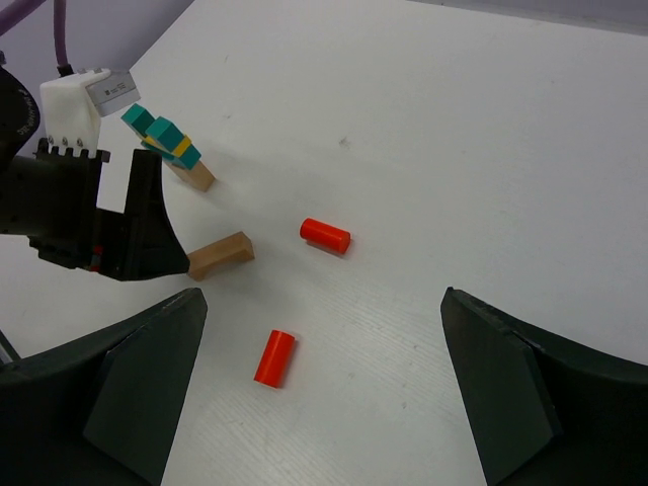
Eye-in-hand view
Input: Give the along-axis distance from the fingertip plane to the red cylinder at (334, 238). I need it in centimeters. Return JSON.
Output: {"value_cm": 18.7}
